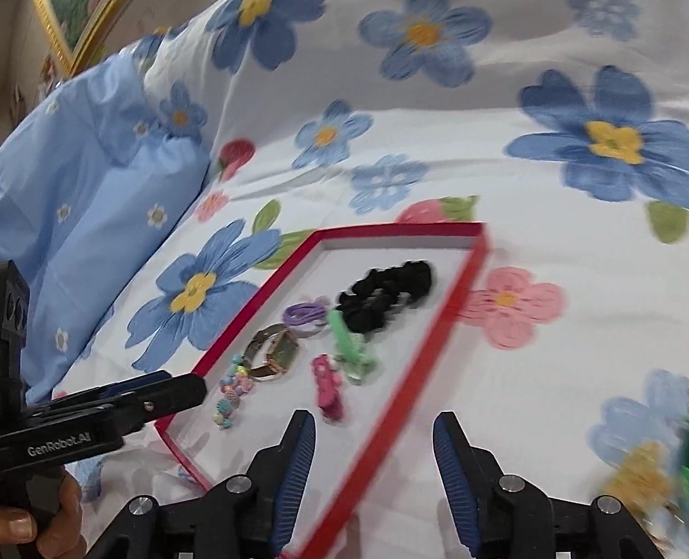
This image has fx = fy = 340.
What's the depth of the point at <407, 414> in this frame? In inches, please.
7.3 inches.
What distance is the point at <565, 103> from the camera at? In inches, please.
12.8 inches.
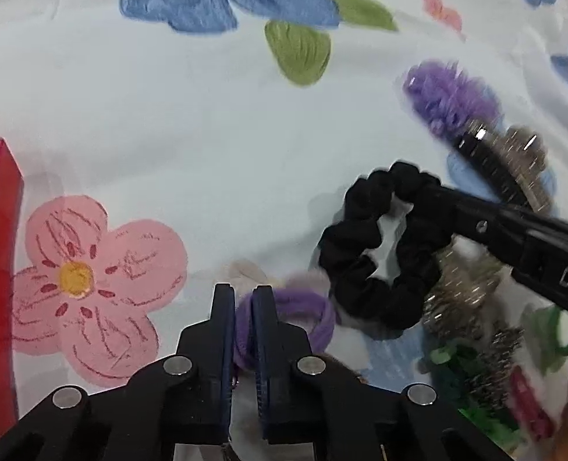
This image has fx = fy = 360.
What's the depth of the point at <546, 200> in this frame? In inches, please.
8.0 inches.
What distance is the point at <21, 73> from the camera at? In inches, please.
5.4 inches.
